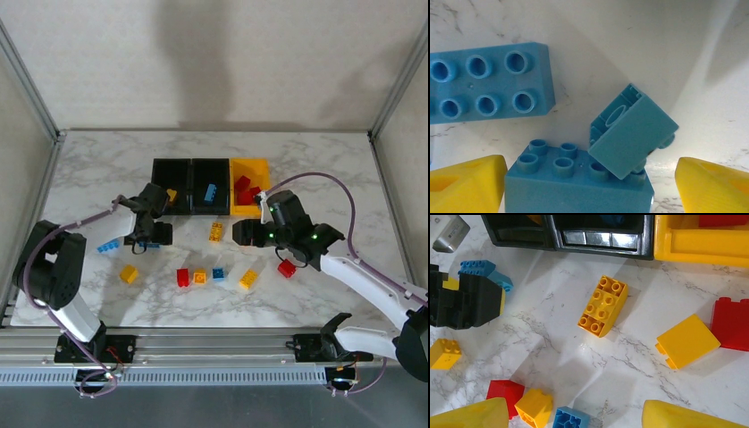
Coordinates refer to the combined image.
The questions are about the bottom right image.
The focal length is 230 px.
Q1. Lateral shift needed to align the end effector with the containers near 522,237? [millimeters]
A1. 72 to the left

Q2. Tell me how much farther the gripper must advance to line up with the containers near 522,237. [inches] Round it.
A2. 10

